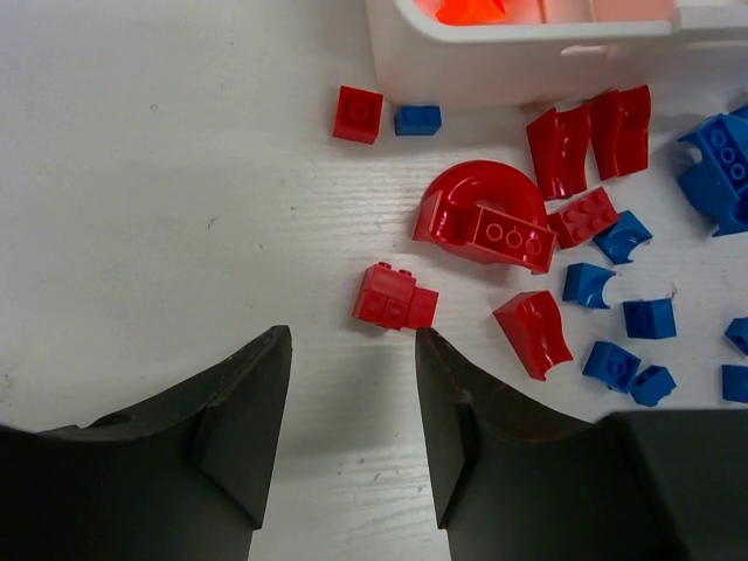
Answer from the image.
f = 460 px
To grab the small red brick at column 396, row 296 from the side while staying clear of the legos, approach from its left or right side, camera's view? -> Left.
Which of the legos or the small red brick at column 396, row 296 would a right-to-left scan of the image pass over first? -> The legos.
